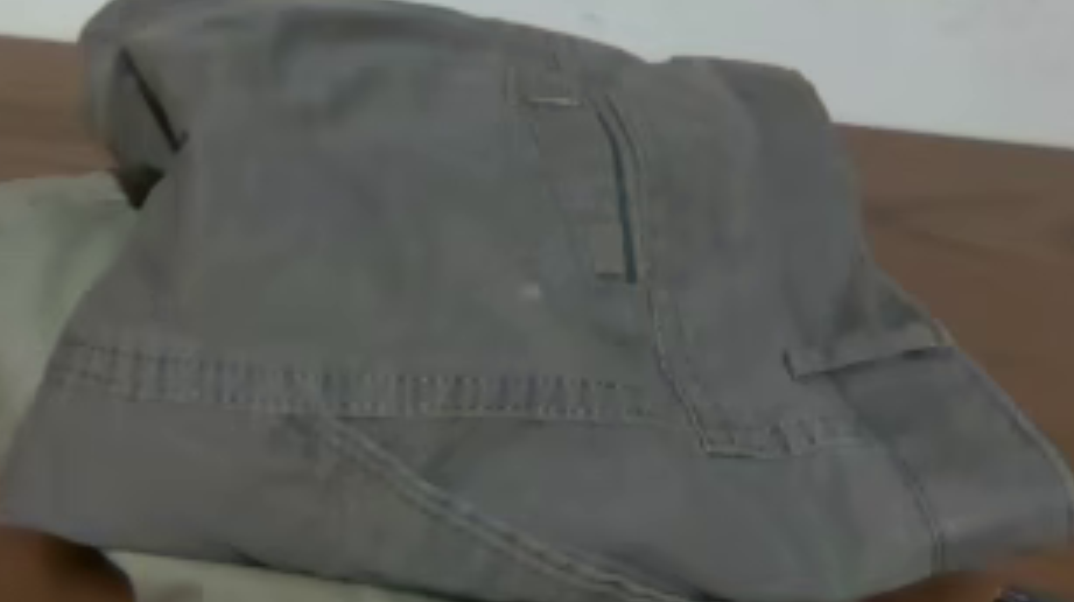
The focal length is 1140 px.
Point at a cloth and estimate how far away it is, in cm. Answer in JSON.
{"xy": [502, 355], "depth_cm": 25.8}
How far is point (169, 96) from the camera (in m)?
0.273
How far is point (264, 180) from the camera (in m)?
0.257
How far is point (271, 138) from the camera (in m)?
0.265
